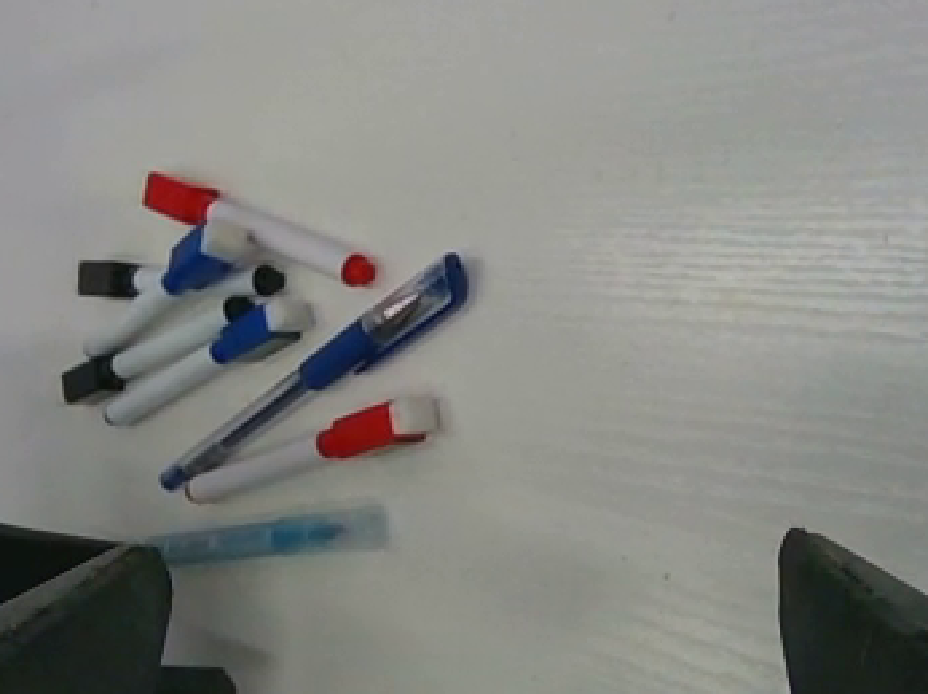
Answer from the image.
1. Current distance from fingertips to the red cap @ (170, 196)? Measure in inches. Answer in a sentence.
It measures 9.5 inches.
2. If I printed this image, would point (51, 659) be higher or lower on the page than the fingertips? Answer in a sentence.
Point (51, 659) is lower in the image.
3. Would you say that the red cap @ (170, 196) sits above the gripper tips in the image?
Yes.
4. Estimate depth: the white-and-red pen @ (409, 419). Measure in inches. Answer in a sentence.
I'd say 11.2 inches.
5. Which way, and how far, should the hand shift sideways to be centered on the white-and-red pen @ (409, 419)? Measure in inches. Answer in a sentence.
That's 0.8 inches to the left.
